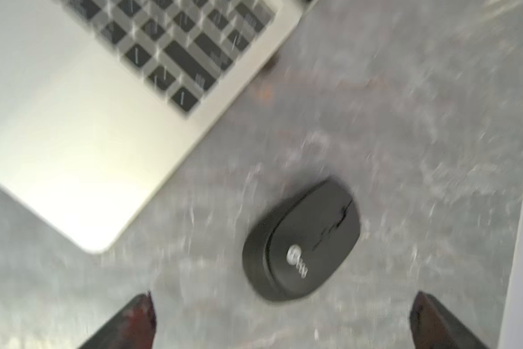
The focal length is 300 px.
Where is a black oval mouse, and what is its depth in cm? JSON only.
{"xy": [302, 240], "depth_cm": 20.8}
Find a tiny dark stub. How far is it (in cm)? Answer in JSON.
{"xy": [270, 63], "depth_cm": 23.3}
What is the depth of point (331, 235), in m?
0.22
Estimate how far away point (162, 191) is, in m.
0.20
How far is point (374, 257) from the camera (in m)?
0.26
